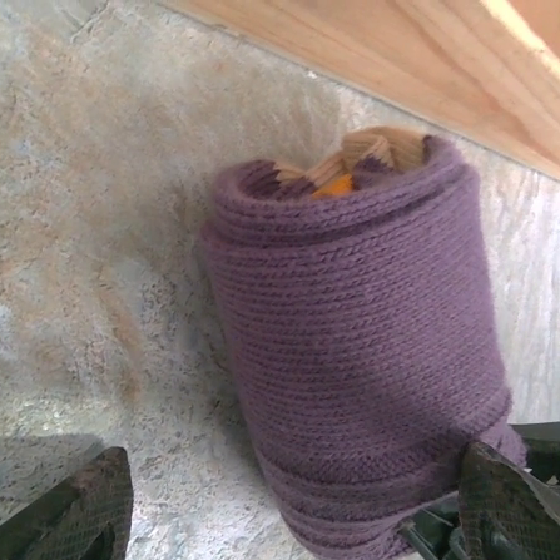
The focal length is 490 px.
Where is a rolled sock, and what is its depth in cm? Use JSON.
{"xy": [361, 351], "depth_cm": 8.8}
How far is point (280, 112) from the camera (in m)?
0.132
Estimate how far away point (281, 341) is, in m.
0.090
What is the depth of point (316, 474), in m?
0.097
